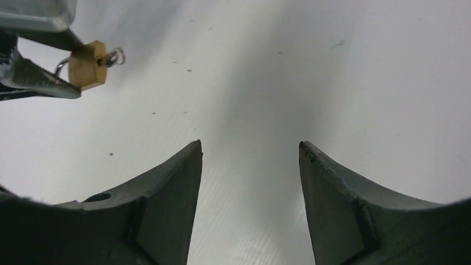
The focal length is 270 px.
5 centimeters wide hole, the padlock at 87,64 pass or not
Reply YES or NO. YES
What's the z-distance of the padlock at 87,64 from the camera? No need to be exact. 22 centimeters
